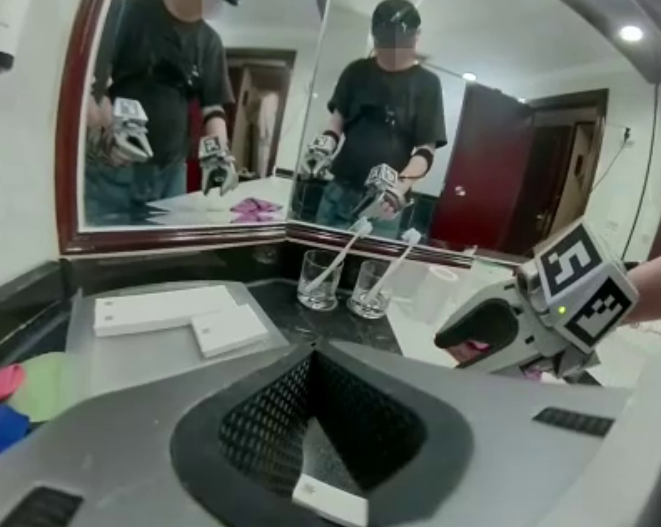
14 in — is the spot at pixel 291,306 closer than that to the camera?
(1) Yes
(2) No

(2) No

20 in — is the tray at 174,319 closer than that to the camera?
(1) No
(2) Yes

(2) Yes

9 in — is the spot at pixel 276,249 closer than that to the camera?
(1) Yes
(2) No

(2) No

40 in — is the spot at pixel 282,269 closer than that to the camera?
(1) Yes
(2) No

(1) Yes

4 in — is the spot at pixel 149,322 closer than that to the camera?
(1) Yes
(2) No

(2) No

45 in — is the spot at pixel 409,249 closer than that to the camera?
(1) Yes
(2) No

(1) Yes

